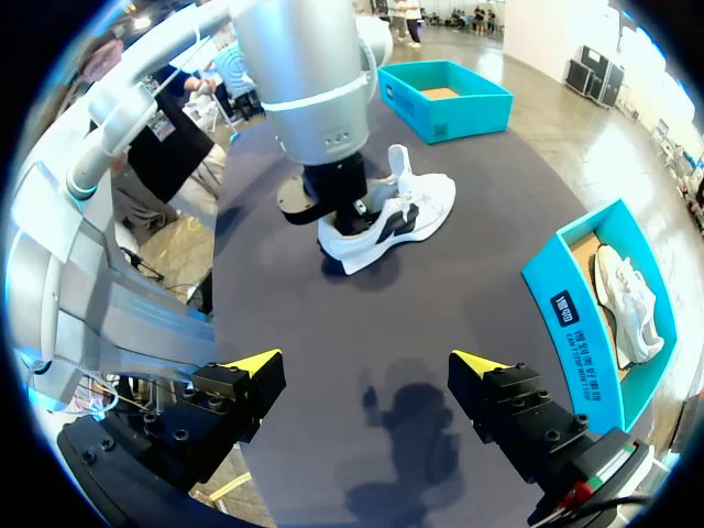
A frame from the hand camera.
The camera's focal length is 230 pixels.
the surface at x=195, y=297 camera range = 98 centimeters.
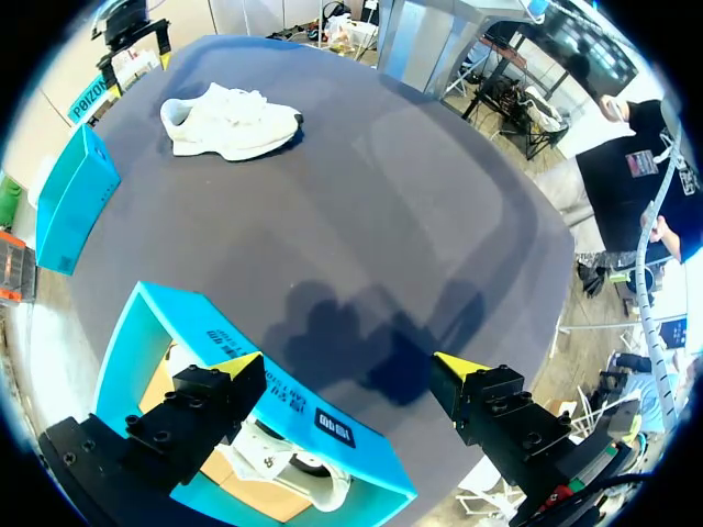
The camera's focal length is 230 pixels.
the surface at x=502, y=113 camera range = 155 centimeters.
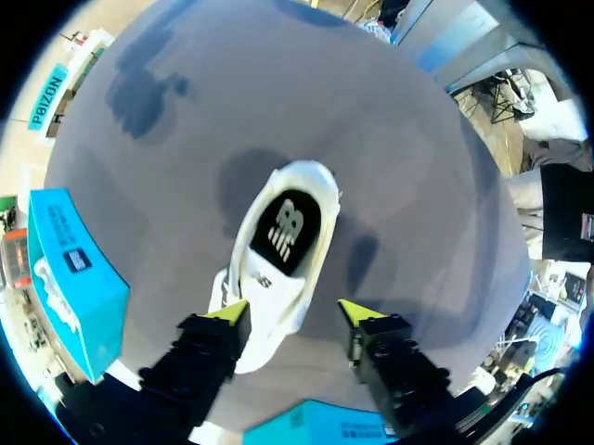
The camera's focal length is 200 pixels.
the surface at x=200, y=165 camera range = 23 centimeters.
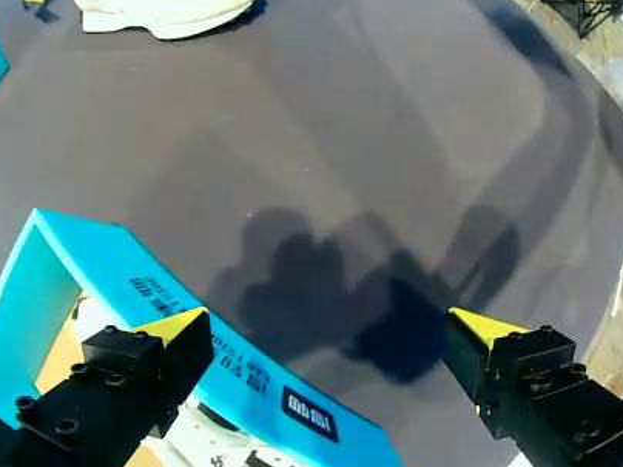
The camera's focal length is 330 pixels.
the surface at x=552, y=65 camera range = 36 centimeters.
